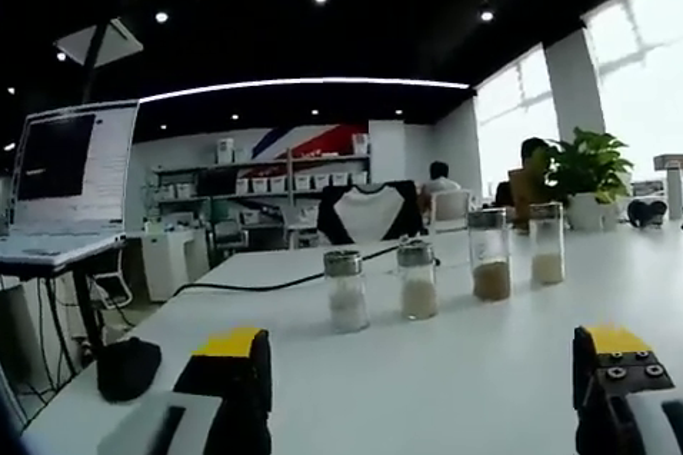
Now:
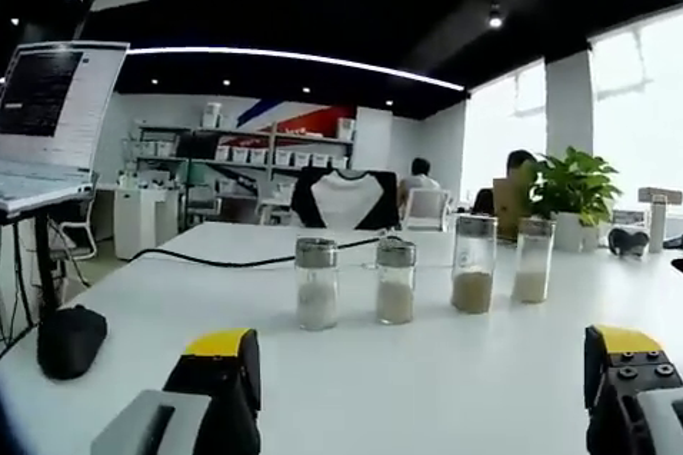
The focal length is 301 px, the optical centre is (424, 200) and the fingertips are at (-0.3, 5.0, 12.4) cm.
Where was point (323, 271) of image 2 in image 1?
[351, 279]
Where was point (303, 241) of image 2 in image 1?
[329, 254]
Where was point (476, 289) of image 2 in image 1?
[496, 278]
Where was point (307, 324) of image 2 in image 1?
[341, 328]
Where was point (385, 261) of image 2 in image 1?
[405, 262]
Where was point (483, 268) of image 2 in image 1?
[500, 257]
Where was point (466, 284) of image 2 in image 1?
[486, 274]
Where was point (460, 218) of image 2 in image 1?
[470, 213]
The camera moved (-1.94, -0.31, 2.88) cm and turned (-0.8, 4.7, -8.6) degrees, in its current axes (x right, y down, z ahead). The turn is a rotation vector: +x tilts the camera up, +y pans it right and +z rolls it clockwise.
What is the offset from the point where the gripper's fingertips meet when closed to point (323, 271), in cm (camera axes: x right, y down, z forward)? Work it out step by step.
Same point in image 1: (351, 279)
Lens distortion: too large to triangulate
Depth ≈ 27.2 cm
Right of the camera ≈ -9.7 cm
Down from the camera ≈ 6.8 cm
From the fingertips = (right, down, depth) − fingertips = (-9.7, 6.8, 27.2) − (-0.3, 5.0, 12.4) = (-9.4, 1.8, 14.8) cm
Would closing now pinch that exact spot? no
